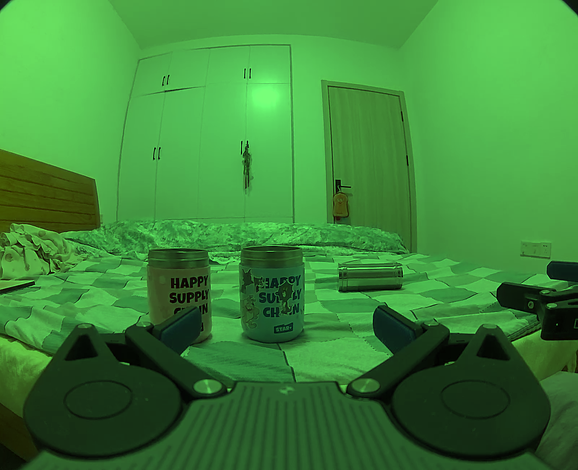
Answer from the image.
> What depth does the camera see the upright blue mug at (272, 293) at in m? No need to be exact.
0.3
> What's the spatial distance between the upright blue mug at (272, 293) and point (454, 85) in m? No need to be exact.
2.4
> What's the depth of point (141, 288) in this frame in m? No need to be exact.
0.6
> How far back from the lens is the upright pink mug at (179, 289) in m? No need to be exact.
0.3
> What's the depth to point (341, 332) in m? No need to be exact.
0.3
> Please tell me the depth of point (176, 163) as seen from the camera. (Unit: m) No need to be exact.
2.4
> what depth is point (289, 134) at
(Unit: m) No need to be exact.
2.4
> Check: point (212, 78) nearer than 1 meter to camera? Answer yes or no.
No.
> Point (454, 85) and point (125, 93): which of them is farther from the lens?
point (125, 93)
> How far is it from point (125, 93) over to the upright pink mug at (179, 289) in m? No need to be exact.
3.0
